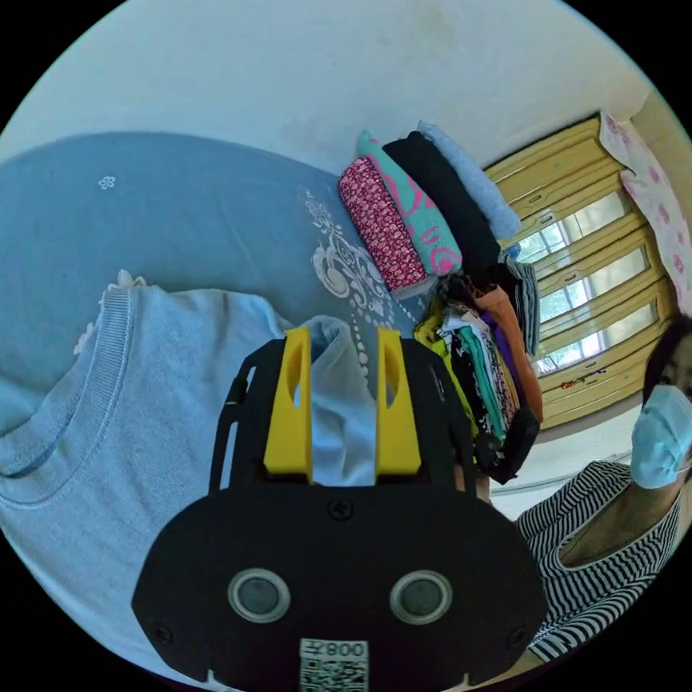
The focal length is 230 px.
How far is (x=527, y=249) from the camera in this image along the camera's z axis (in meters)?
1.229

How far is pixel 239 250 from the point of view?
0.309 meters

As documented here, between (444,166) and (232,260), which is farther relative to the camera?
(444,166)

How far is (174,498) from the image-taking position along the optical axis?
0.517ft

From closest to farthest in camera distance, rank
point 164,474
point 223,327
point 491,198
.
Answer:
point 164,474
point 223,327
point 491,198

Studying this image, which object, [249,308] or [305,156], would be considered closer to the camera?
[249,308]

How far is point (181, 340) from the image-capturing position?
0.215m

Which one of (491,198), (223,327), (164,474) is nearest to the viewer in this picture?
(164,474)

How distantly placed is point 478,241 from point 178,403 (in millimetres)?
734

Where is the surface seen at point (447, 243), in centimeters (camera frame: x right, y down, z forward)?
(26.9, -26.7, 52.2)

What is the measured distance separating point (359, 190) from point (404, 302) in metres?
0.363

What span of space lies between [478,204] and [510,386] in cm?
53.2

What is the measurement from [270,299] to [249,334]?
0.237 feet

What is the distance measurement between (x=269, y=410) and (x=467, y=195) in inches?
27.52

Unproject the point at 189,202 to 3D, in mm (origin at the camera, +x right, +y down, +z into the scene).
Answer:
(-247, -225, 259)

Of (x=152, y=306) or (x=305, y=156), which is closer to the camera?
(x=152, y=306)

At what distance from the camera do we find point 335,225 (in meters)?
0.549

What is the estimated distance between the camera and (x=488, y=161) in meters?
1.088

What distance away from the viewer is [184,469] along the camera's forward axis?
17.8 centimetres

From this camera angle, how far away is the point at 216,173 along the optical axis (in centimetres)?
31.0

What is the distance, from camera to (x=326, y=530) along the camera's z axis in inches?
1.71

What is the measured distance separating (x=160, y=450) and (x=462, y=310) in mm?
764

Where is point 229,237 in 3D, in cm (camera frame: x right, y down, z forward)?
(-18.3, -17.1, 30.1)
